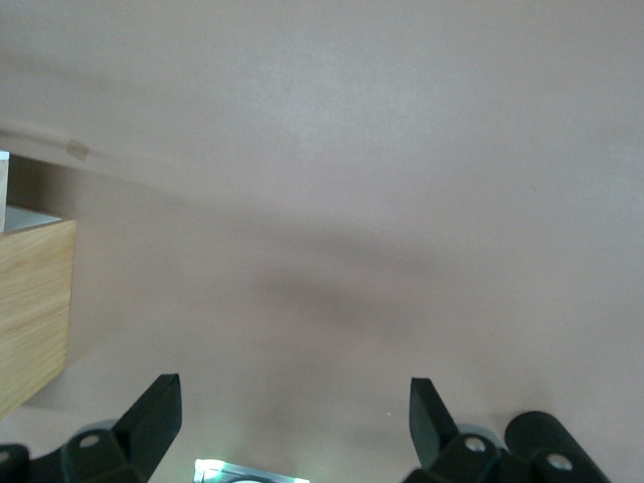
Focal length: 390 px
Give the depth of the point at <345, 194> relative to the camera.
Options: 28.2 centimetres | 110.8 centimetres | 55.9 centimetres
55.9 centimetres
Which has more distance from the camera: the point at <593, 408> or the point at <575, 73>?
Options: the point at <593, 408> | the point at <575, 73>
the point at <593, 408>
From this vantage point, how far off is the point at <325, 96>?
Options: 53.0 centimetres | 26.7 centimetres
53.0 centimetres
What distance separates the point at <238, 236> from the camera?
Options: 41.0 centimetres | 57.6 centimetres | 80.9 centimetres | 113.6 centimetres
57.6 centimetres
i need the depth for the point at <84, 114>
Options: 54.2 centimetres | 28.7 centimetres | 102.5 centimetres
54.2 centimetres
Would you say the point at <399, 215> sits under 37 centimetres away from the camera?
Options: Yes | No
No
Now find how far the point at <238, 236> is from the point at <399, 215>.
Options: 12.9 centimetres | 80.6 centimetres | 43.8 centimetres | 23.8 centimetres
23.8 centimetres
